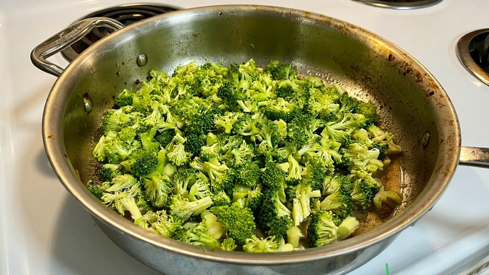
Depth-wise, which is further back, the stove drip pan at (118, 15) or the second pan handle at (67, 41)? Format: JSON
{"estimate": "stove drip pan"}
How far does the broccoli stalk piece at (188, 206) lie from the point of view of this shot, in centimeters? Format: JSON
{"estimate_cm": 38.3}
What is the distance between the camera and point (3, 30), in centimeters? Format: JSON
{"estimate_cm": 55.3}
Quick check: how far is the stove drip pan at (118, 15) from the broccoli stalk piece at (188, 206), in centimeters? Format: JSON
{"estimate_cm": 29.4}
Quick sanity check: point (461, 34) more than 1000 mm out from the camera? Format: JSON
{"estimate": false}
